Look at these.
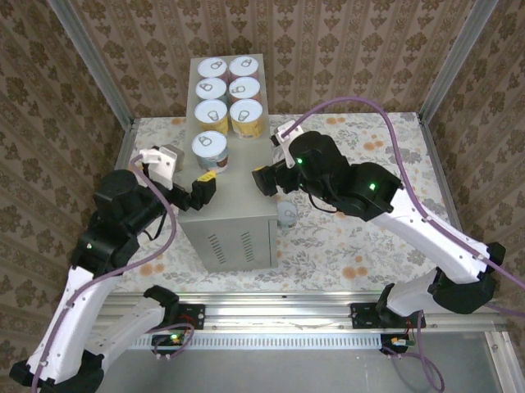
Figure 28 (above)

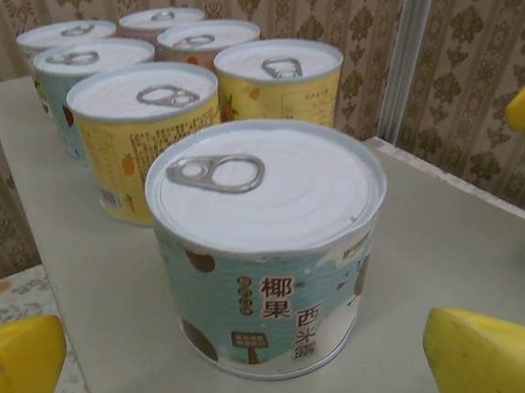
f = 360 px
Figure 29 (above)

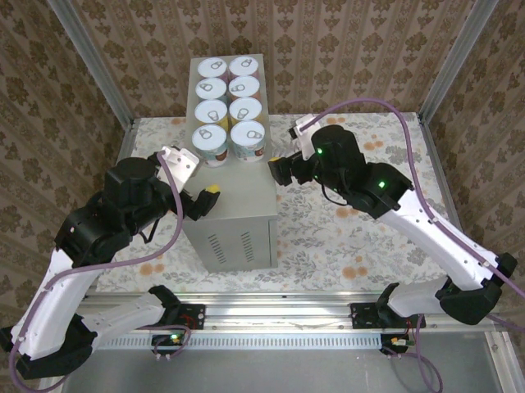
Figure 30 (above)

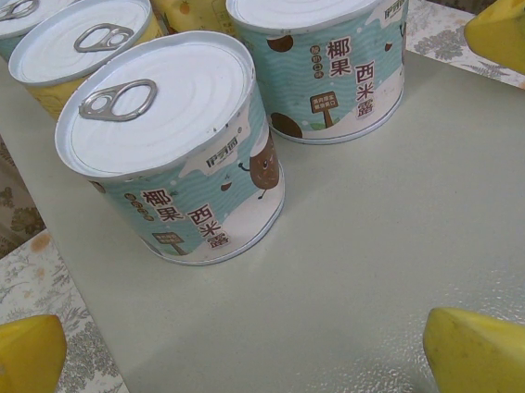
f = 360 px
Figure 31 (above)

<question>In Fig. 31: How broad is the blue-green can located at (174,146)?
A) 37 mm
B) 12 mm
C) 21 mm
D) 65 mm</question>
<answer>D</answer>
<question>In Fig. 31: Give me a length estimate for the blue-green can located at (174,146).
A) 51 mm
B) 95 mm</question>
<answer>B</answer>
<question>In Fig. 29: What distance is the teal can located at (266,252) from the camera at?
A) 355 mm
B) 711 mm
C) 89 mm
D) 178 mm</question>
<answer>C</answer>
